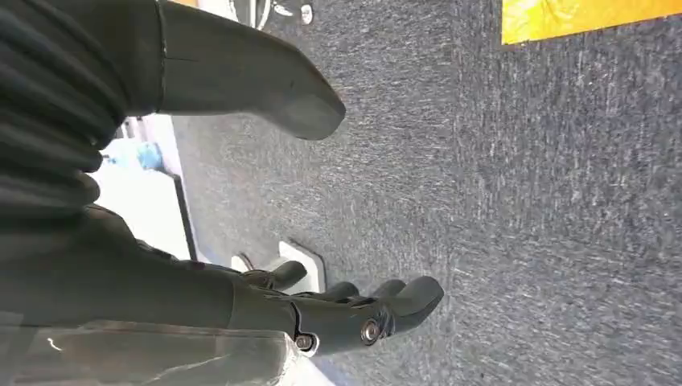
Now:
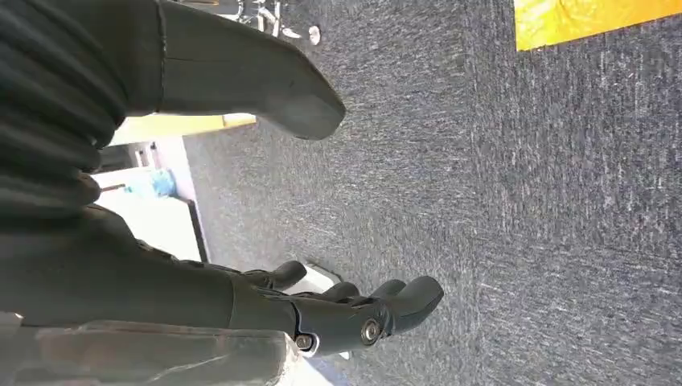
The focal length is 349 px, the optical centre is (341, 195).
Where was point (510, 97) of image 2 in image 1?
[492, 89]
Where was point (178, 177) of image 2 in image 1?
[165, 151]
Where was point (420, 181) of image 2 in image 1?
[402, 167]
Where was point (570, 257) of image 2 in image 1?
[538, 247]
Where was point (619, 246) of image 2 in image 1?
[582, 238]
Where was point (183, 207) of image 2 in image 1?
[169, 182]
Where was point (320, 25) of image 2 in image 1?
[313, 4]
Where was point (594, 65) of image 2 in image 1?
[572, 63]
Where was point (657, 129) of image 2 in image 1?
[624, 129]
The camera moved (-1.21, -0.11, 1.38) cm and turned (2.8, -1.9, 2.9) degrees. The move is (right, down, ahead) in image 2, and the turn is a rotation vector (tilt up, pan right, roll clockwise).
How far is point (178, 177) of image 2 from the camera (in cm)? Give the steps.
Same point in image 1: (165, 151)
Lens distortion: small
With the camera's turn undone = (165, 151) rotated by (-2.8, 1.9, -2.9) degrees = (178, 177)
Shift in x = 178 - 178 = 0 px, too small to triangulate
Depth by eye ≈ 294.6 cm
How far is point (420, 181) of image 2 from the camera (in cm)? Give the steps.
Same point in image 1: (402, 167)
Lens distortion: small
With the camera's turn undone = (402, 167) rotated by (-2.8, 1.9, -2.9) degrees = (413, 181)
Shift in x = 413 - 420 = -7 px, too small to triangulate
Depth by eye ≈ 74.9 cm
